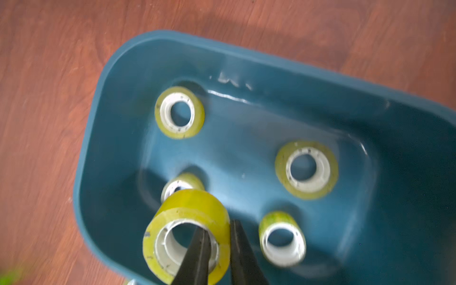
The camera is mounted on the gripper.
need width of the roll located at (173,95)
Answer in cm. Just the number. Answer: 4.8
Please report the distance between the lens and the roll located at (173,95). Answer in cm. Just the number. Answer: 15.6
